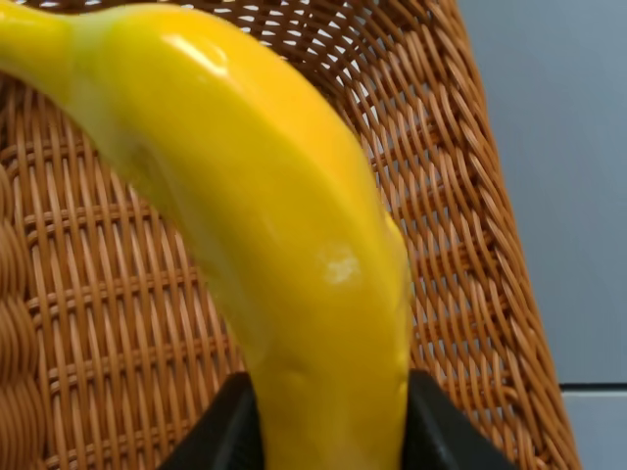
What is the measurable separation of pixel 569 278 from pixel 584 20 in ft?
0.466

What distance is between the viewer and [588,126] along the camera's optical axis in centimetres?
32.6

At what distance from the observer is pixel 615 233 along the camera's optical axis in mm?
323

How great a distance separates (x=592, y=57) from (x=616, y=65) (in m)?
0.013

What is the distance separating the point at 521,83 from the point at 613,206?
0.084 metres

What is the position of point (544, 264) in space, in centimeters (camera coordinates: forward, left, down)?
(33.2, -13.0, 1.4)

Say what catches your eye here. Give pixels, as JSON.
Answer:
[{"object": "banana", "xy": [285, 246]}, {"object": "basket weave", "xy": [99, 324]}]

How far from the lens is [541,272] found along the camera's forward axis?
1.089 ft

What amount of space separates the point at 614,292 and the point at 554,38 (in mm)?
143

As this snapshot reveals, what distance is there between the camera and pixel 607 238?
0.324 m

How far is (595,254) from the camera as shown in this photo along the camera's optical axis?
0.325 m

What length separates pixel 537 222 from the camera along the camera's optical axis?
0.332 m

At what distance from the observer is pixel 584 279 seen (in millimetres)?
326

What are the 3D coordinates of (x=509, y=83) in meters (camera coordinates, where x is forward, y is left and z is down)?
(0.335, -0.112, -0.088)

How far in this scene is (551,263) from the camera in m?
0.330

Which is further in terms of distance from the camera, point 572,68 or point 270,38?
point 572,68

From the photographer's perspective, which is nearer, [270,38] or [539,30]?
[270,38]

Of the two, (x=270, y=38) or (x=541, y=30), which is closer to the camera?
(x=270, y=38)
